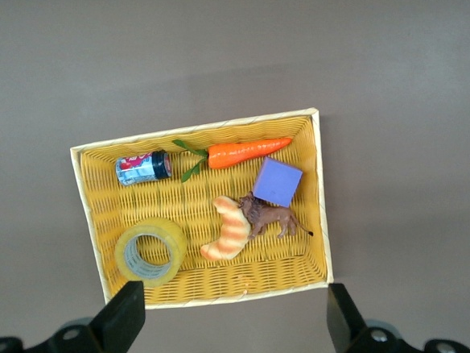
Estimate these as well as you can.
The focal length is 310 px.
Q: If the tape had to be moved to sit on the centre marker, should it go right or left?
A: right
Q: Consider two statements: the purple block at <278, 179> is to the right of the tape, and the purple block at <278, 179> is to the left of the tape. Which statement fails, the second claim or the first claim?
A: the second claim
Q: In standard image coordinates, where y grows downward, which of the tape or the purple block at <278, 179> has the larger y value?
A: the tape
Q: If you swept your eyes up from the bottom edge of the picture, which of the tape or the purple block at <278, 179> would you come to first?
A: the tape
